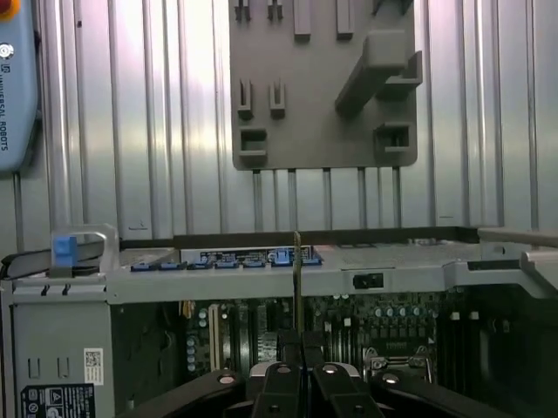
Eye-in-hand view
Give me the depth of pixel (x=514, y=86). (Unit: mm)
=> About 391 millimetres from the camera.
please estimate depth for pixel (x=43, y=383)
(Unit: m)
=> Approximately 0.231 metres.
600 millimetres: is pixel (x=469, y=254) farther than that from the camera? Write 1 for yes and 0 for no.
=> 0
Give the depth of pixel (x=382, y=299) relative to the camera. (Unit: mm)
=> About 376 millimetres.
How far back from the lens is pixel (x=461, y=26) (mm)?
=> 392 millimetres from the camera.
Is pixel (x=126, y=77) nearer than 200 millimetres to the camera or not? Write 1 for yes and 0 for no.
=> 0
